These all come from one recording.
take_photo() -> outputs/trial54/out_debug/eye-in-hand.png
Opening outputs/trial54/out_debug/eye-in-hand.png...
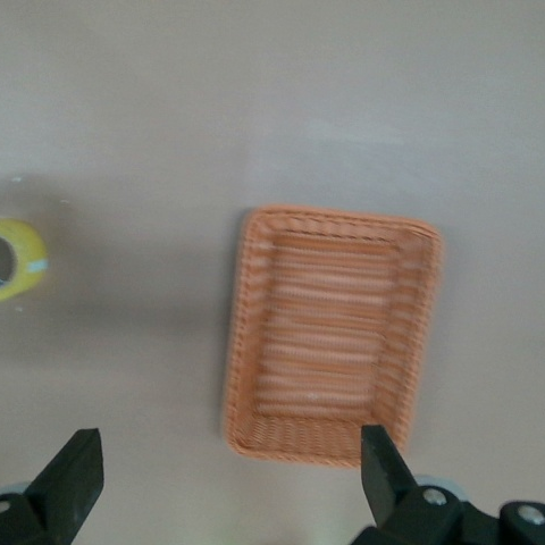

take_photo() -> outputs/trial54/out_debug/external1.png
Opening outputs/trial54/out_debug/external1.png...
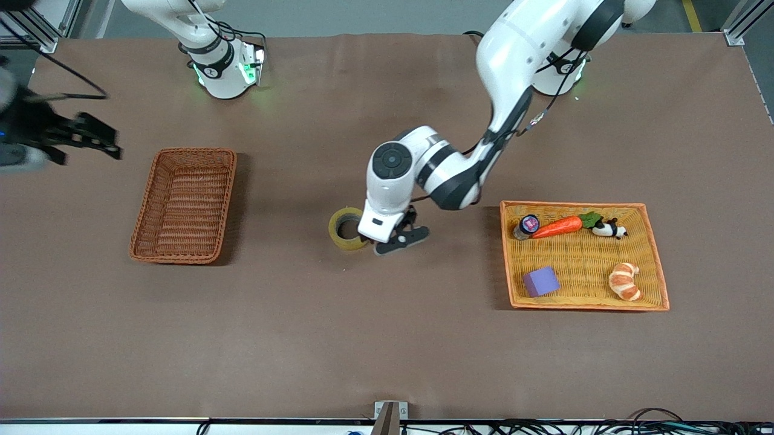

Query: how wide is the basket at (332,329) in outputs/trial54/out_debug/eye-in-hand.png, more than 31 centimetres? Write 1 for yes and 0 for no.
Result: 0
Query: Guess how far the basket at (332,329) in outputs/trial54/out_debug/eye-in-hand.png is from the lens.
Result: 61.0 centimetres
